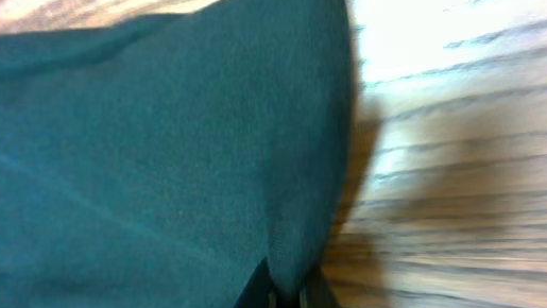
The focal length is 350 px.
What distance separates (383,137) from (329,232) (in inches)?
1.51

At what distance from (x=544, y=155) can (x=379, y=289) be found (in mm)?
67

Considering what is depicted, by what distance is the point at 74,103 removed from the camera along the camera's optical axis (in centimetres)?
14.4

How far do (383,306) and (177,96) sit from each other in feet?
0.345

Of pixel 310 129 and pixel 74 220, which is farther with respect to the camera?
pixel 74 220

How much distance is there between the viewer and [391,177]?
0.113 meters

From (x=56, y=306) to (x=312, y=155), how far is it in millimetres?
142

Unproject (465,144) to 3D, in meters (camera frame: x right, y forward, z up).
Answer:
(0.060, 0.104, 0.003)

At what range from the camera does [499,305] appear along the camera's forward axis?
106mm

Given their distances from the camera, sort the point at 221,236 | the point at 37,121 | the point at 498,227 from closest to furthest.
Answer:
the point at 498,227 → the point at 221,236 → the point at 37,121

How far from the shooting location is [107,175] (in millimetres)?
141

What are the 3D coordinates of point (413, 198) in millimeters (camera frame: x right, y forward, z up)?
(46, 111, -14)

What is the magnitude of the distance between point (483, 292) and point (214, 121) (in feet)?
0.348

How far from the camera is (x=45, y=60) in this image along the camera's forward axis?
15.1 centimetres

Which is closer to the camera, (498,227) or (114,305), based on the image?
(498,227)

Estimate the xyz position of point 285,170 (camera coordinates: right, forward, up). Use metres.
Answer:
(0.004, 0.119, -0.006)

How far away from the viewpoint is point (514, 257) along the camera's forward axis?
4.05 inches

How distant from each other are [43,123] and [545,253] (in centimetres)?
19.2

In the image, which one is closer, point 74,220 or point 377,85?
point 377,85

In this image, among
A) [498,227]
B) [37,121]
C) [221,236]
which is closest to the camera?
[498,227]

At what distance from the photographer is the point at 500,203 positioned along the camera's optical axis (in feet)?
0.337

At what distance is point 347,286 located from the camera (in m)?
0.123

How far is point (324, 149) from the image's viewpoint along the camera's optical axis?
11.4cm
